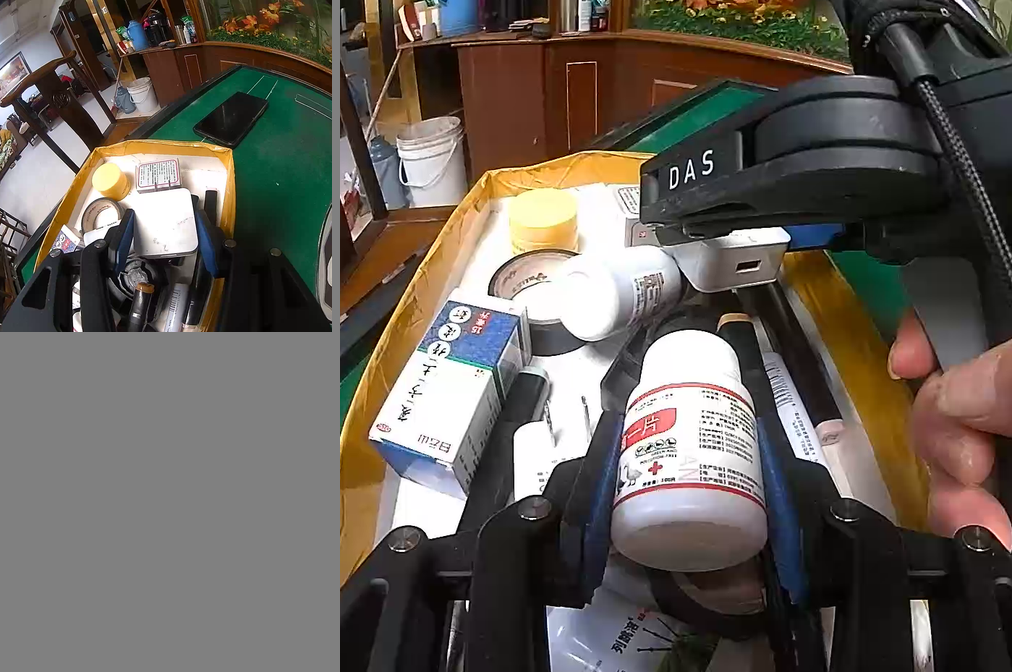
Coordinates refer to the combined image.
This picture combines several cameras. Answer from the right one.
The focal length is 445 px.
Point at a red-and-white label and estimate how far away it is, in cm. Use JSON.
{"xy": [692, 446], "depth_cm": 8.8}
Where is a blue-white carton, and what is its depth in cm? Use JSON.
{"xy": [449, 396], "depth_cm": 13.2}
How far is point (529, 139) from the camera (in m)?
1.408
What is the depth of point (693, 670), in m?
0.083
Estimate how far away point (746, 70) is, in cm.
115.8
